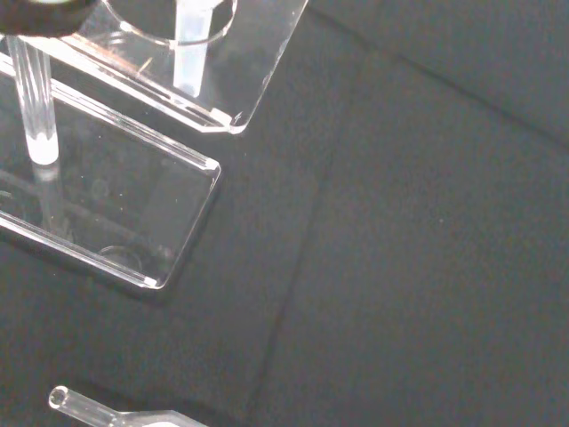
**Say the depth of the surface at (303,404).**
Maybe 33.9 cm.

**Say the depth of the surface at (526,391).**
Maybe 39.8 cm.

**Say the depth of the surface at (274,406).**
Maybe 33.2 cm.

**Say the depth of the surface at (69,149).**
Maybe 34.4 cm.

